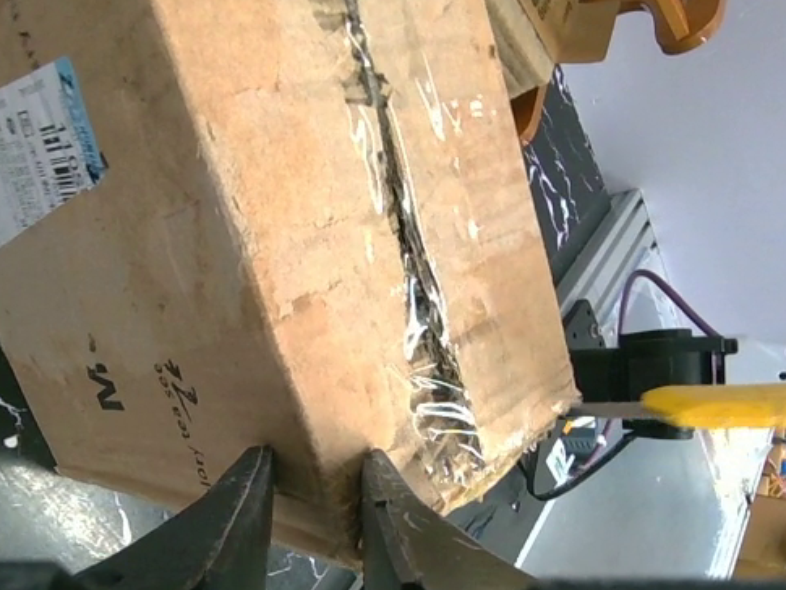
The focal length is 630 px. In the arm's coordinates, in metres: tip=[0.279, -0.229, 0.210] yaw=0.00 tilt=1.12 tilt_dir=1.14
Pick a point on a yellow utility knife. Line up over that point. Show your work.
Yellow utility knife: pixel (785, 406)
Where the gripper would land: (98, 450)
Gap right in the image ≈ 0.098 m
Gap up in the image ≈ 0.015 m
Image right, in the arm's axes = (cos(yaw), sin(yaw)) = (cos(0.00), sin(0.00)) = (1.000, 0.000)
Image up, in the arm's axes = (-sin(yaw), cos(yaw)) = (0.000, 1.000)
Move = gap right × image right + gap up × image up = 0.098 × (1.000, 0.000) + 0.015 × (0.000, 1.000) = (0.098, 0.015) m
Goal = tip + move = (0.279, -0.229) + (0.098, 0.015) = (0.377, -0.214) m
Length of the move = √(0.098² + 0.015²) = 0.099 m
Lined up before moving (within 0.02 m)? 0.099 ≥ 0.02, so no
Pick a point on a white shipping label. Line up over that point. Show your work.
White shipping label: pixel (21, 151)
Where the gripper would land: (98, 450)
Gap right in the image ≈ -0.052 m
Gap up in the image ≈ 0.083 m
Image right, in the arm's axes = (cos(yaw), sin(yaw)) = (cos(0.00), sin(0.00)) = (1.000, 0.000)
Image up, in the arm's axes = (-sin(yaw), cos(yaw)) = (0.000, 1.000)
Move = gap right × image right + gap up × image up = -0.052 × (1.000, 0.000) + 0.083 × (0.000, 1.000) = (-0.052, 0.083) m
Goal = tip + move = (0.279, -0.229) + (-0.052, 0.083) = (0.227, -0.146) m
Length of the move = √((-0.052)² + 0.083²) = 0.098 m
Lined up before moving (within 0.02 m)? 0.098 ≥ 0.02, so no
